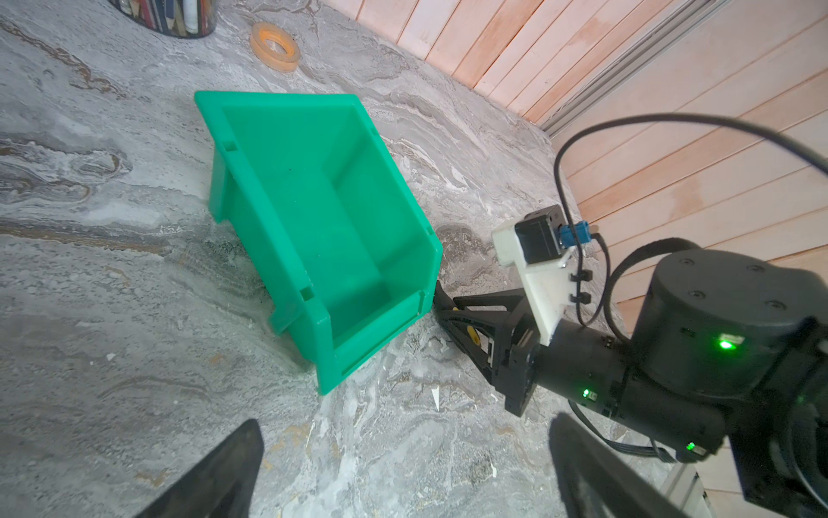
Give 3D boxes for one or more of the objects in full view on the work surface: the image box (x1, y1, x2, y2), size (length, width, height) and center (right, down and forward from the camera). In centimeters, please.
green plastic bin: [195, 91, 442, 394], [17.6, 12.1, 8.1], [-6.6, -1.5, 22.4] cm

